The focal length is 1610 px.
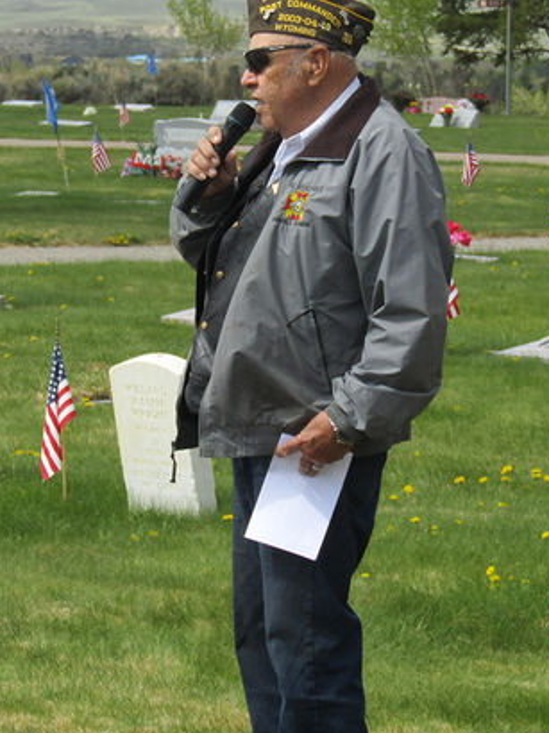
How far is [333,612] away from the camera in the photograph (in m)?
3.92

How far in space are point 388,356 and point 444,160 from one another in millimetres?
33611

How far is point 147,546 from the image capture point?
25.4ft

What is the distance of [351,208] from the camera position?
12.4ft

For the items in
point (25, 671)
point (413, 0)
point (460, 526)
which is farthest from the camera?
point (413, 0)

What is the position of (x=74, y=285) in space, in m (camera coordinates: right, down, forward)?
(-2.10, -0.85, 16.85)

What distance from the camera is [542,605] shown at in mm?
6790

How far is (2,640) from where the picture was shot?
6421 millimetres

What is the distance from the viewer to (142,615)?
22.1 ft

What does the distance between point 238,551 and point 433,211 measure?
3.38 feet

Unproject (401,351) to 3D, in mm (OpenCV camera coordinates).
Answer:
(288, -35, 3669)

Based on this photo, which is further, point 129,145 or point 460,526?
point 129,145

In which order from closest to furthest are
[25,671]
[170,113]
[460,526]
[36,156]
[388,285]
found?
1. [388,285]
2. [25,671]
3. [460,526]
4. [36,156]
5. [170,113]

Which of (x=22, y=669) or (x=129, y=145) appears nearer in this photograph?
(x=22, y=669)

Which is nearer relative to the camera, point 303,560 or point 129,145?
point 303,560

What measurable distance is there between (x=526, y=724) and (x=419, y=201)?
2476mm

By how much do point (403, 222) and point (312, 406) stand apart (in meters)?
0.49

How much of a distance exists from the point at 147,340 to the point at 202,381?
924 centimetres

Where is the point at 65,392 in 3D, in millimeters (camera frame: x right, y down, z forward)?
(-1100, 136, 8459)

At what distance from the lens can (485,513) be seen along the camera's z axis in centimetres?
829

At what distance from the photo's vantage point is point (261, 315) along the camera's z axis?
12.6ft

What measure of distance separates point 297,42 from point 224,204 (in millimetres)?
483

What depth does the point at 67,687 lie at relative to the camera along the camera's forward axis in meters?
5.86
